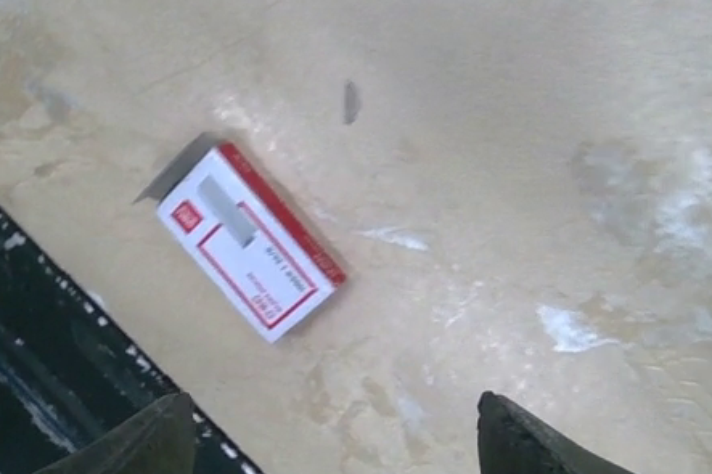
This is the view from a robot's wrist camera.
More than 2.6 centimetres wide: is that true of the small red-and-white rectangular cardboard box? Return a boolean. true
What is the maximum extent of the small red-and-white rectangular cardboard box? 8 centimetres
